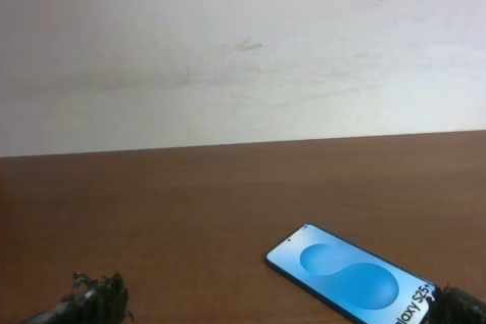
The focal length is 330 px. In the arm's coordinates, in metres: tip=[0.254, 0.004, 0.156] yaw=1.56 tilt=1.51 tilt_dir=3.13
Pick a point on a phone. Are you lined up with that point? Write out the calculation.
Phone: pixel (377, 294)
Going straight down, the gripper lands: below the picture
Error right in the picture ≈ 0.071 m
Error up in the picture ≈ 0.143 m
Picture right, in the arm's axes = (cos(yaw), sin(yaw)) = (cos(1.56), sin(1.56)) = (0.011, 1.000)
Picture up, in the arm's axes = (-sin(yaw), cos(yaw)) = (-1.000, 0.011)
Move = error right × picture right + error up × picture up = 0.071 × (0.011, 1.000) + 0.143 × (-1.000, 0.011) = (-0.142, 0.073) m
Goal = tip + move = (0.254, 0.004) + (-0.142, 0.073) = (0.112, 0.077) m
Distance to move = √((-0.142)² + 0.073²) = 0.160 m
Lined up (within 0.02 m)? 0.160 ≥ 0.02, so no
